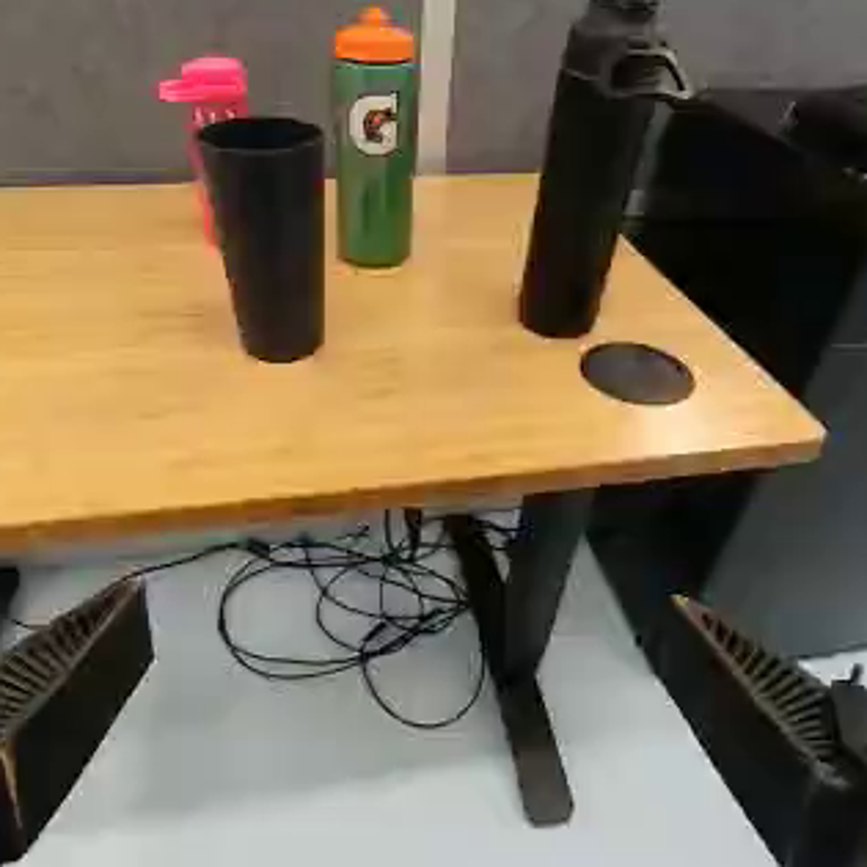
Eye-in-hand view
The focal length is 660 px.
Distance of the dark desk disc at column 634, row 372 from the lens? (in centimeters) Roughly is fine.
55cm
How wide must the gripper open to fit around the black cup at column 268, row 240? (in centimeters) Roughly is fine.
8cm
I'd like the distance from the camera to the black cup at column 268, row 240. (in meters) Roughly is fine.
0.47m
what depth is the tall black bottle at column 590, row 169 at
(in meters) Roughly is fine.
0.49m
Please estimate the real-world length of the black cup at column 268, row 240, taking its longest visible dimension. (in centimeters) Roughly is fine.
18cm
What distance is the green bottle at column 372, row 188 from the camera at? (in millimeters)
627mm
